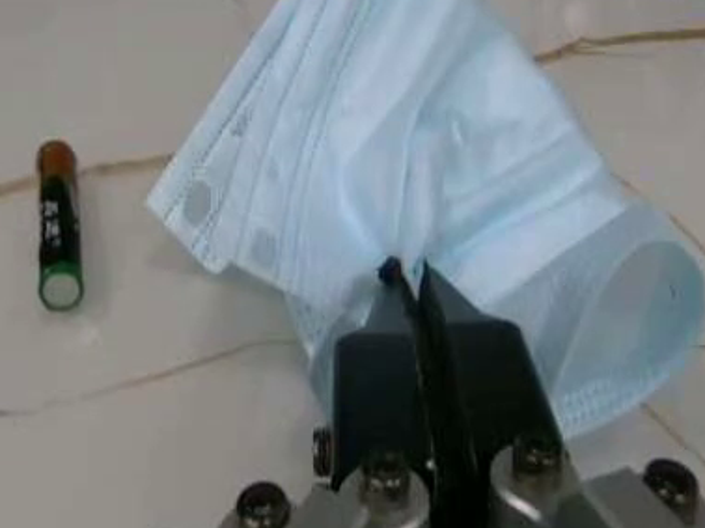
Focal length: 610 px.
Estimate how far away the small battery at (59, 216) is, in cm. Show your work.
Real size ≈ 4.2 cm
Edges: (58, 140), (61, 310)
Size in the image = √((61 - 58)² + (310 - 140)²) = 170 px
Depth = focal length × real size / size in the image = 610 × 4.2 / 170 = 15.1 cm
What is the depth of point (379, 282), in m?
0.133
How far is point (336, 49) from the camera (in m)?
0.146
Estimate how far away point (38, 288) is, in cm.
13.9
